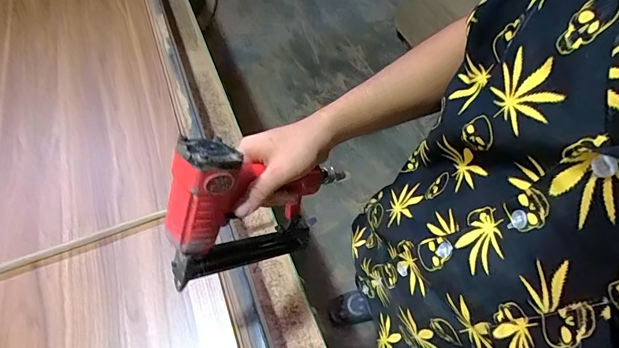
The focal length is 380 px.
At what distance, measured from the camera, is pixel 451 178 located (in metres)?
0.360

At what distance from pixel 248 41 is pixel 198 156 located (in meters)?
2.245

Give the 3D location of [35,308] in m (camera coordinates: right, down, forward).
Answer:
(-0.426, 0.209, 0.587)

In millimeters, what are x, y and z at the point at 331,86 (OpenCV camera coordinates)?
(119, -475, 2054)

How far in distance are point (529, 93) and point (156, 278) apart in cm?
56.6

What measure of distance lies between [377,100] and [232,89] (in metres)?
1.520

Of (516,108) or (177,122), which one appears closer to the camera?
(516,108)

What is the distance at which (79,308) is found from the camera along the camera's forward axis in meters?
0.583

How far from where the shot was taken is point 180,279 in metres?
0.415

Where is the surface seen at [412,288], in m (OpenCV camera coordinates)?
(0.105, 0.117, 0.384)

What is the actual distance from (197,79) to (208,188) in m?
0.779

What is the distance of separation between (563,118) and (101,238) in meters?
0.668

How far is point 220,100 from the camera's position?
3.272 ft

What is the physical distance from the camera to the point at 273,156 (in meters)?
0.411

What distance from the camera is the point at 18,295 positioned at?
1.962 ft

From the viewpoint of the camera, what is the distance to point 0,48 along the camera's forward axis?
3.066ft

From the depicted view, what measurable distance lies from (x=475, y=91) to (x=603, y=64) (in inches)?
5.33

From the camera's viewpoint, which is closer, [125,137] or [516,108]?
[516,108]

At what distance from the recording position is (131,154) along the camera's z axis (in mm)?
727

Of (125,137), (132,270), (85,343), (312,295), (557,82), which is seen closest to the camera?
(557,82)

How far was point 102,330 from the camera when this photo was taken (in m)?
0.565

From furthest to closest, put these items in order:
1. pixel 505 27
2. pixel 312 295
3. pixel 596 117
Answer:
pixel 312 295
pixel 505 27
pixel 596 117

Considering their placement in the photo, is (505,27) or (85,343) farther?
(85,343)
